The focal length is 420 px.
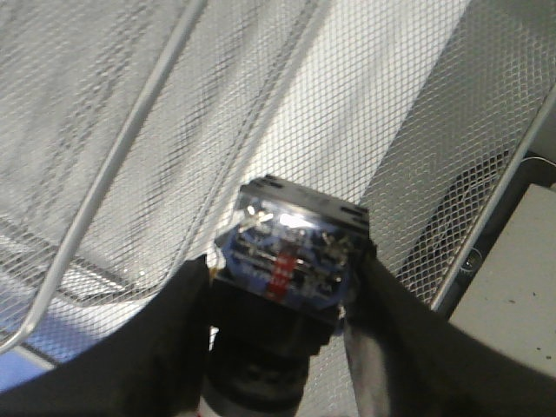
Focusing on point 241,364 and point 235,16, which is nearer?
point 241,364

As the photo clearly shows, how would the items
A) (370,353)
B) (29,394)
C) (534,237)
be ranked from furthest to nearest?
(534,237) > (370,353) > (29,394)

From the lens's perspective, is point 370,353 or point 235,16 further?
point 235,16

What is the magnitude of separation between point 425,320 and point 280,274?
37 millimetres

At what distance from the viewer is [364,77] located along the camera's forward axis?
0.308 metres

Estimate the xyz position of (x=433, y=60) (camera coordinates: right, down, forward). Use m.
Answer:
(0.109, -0.090, 0.301)

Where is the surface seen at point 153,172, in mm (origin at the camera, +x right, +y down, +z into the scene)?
(-93, -13, 318)

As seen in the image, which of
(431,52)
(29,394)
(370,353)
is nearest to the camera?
(29,394)

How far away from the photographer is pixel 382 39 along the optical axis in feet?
1.004

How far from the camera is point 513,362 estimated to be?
0.225ft

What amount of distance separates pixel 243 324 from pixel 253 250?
1.9cm

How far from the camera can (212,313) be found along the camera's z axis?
11.2 cm

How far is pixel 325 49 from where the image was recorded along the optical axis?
310 millimetres

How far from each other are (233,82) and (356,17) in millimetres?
100

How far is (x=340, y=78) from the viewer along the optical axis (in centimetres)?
31.0

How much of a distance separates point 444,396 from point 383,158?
0.841ft

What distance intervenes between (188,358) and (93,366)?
2.8 centimetres

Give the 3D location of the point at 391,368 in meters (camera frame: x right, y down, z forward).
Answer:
(0.021, 0.034, 0.081)

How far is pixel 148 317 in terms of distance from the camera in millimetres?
85

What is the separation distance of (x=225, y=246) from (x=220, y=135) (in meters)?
0.216

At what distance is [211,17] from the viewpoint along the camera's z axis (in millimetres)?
309

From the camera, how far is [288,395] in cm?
10.7

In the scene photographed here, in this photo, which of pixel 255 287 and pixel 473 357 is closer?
pixel 473 357
